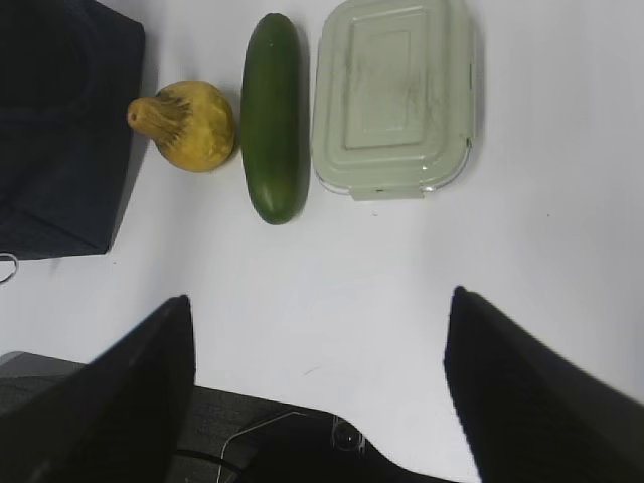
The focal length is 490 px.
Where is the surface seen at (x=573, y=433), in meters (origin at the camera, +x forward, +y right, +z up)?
(0.070, 0.035, -0.030)

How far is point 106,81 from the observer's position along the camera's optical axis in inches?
16.64

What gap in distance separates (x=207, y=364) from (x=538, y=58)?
1.085ft

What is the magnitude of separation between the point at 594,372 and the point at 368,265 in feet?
0.501

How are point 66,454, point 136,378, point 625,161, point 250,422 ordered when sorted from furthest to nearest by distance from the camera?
point 250,422, point 625,161, point 136,378, point 66,454

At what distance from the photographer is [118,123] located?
437mm

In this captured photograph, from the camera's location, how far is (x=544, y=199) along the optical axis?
1.063ft

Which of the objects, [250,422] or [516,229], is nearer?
[516,229]

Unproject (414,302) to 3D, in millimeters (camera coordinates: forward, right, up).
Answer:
(338, 61, -54)

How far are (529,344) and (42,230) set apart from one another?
404 millimetres

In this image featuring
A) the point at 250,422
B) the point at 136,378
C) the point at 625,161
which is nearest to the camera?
the point at 136,378

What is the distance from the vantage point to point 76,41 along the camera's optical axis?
35.5 centimetres

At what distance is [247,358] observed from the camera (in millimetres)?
373

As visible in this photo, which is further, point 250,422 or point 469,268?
point 250,422

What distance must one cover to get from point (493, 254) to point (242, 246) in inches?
7.54

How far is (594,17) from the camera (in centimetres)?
34.1

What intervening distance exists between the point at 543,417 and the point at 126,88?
45.8cm

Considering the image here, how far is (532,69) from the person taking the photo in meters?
0.348

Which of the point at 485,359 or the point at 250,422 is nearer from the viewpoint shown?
the point at 485,359

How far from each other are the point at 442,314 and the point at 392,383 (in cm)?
5.7

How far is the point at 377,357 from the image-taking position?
338mm

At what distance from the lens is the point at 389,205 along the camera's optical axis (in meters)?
0.361

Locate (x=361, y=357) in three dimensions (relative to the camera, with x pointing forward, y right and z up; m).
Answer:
(0.342, 0.026, -0.093)
